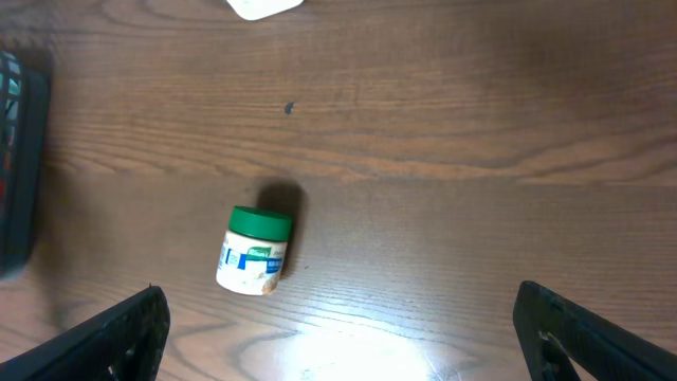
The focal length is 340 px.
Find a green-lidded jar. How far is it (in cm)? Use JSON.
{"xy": [259, 227], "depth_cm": 35.0}
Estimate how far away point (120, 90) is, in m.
0.495
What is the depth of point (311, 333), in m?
0.390
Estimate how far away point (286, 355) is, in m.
0.397
